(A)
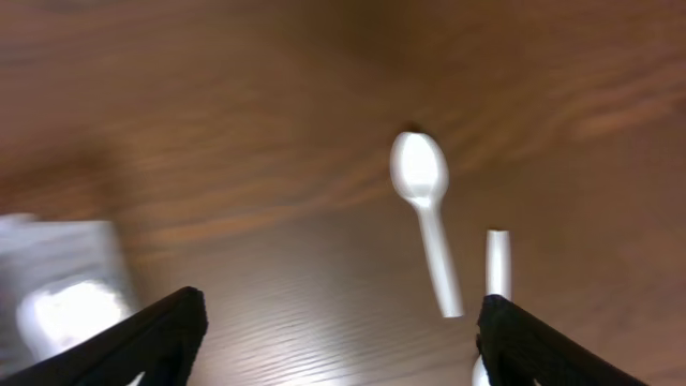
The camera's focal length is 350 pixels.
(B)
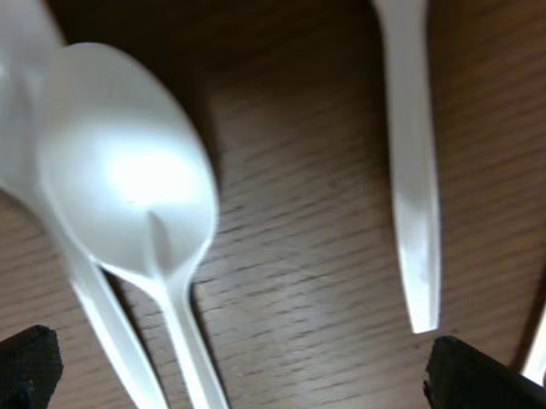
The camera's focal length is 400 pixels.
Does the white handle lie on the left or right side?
right
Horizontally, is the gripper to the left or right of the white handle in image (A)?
left
